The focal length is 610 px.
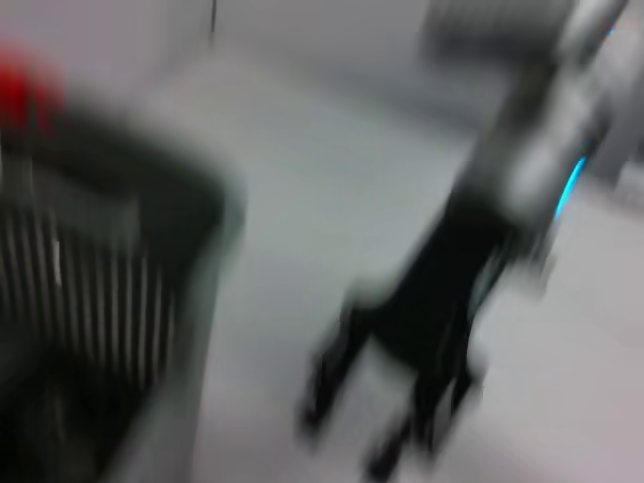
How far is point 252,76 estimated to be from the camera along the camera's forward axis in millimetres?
748

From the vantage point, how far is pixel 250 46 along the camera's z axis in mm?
747

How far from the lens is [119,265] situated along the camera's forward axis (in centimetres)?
35.3

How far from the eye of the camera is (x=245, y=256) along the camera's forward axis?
1.797ft

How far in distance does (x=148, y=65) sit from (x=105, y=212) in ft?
1.146

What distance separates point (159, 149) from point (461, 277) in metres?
0.167

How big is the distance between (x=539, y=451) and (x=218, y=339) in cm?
26.1

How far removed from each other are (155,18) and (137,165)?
38.5 centimetres

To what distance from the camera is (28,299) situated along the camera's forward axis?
40.0 cm

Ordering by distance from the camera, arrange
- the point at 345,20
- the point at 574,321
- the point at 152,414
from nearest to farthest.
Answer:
1. the point at 152,414
2. the point at 574,321
3. the point at 345,20

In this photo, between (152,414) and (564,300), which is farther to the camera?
(564,300)

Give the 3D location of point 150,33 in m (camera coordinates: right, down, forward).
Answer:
(-0.168, -0.216, 0.629)

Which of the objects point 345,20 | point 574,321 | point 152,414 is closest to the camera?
point 152,414

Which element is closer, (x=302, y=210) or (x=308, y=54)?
(x=302, y=210)

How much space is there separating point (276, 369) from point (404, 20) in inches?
16.71

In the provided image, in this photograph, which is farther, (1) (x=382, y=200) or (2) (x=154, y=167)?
(1) (x=382, y=200)

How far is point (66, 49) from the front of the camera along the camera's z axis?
1.742ft

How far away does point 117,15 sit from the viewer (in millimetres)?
573

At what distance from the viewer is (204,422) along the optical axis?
435 mm

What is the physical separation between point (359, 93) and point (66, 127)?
1.615ft

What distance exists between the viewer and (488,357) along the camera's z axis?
52.4 cm

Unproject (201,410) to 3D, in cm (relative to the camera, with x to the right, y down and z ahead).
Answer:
(-8.1, 11.8, 44.0)

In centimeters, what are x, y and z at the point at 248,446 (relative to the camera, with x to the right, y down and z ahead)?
(-4.7, 14.0, 42.9)
